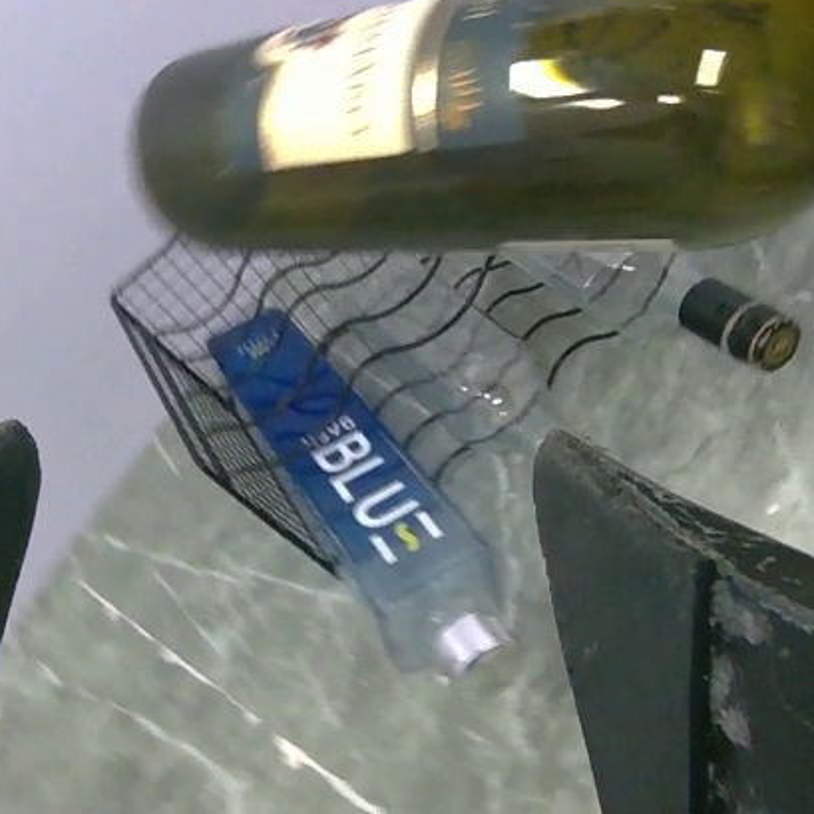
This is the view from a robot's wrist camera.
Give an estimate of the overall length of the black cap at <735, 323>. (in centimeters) Approx. 5.7cm.
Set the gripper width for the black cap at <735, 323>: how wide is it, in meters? Approx. 0.030m.
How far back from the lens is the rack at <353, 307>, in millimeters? Approx. 659mm.
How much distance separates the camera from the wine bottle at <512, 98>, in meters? Approx. 0.203m.
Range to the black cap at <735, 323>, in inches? Approx. 15.6in.
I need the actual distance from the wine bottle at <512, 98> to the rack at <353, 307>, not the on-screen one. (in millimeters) Approx. 457mm.
